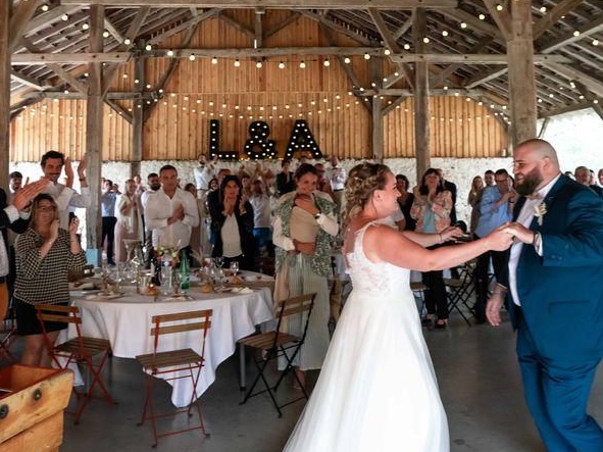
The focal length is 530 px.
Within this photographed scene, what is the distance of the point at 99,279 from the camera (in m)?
5.05

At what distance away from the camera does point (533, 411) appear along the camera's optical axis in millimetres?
2730

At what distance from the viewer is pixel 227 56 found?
15.5 metres

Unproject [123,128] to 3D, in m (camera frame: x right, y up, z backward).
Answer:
(-5.46, 3.01, -16.21)

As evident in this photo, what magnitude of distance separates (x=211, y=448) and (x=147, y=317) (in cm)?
104

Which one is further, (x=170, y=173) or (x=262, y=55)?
(x=262, y=55)

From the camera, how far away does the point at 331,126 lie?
53.3ft

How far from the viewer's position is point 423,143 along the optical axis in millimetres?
9979

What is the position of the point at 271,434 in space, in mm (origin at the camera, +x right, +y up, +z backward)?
(-196, -1377, -3469)

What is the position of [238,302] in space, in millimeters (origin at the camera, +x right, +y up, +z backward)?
(-495, -599, -4116)

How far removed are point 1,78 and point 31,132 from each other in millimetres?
11581

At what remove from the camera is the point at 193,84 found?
16155mm

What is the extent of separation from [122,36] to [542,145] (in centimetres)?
1446

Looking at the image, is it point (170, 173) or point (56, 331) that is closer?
point (56, 331)

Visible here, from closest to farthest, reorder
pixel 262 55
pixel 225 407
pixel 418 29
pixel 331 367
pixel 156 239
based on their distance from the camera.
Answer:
pixel 331 367, pixel 225 407, pixel 156 239, pixel 418 29, pixel 262 55

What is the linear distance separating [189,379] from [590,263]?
281 centimetres

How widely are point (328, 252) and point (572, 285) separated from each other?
227cm

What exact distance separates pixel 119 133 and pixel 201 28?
404 cm

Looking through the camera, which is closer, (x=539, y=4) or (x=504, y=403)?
(x=504, y=403)

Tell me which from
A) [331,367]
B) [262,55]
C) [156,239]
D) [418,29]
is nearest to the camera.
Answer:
[331,367]

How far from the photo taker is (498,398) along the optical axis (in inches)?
162

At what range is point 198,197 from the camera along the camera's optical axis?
13.0 m

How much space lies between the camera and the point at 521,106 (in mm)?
6032
